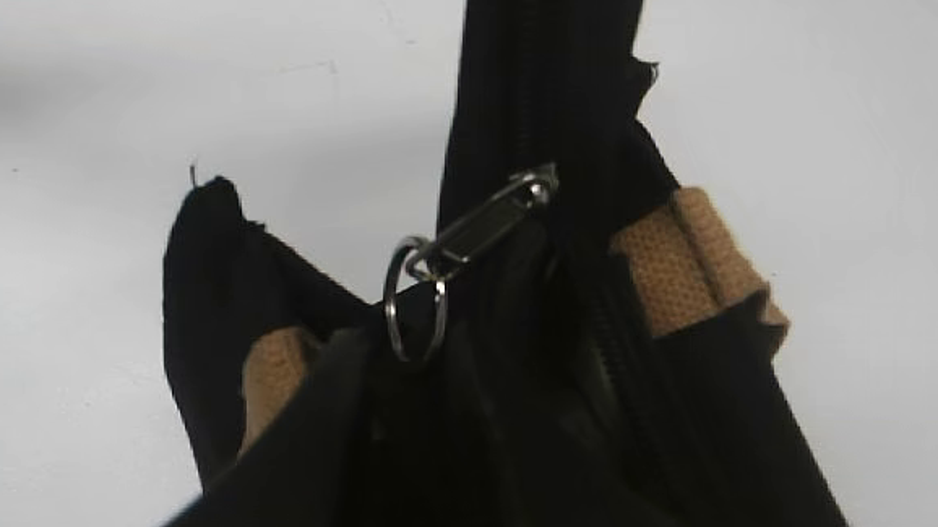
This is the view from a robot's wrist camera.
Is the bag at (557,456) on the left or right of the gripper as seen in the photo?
Easy: right.

